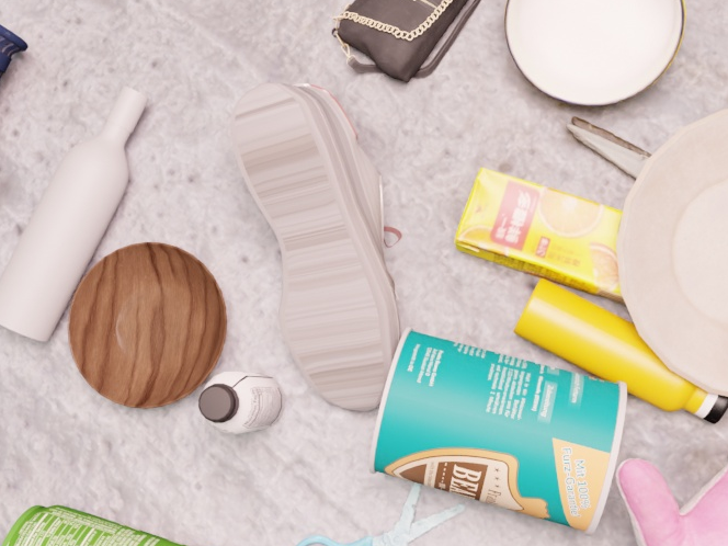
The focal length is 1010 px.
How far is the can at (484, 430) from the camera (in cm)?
65.6
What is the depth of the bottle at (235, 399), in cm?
67.6
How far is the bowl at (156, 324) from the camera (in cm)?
73.7
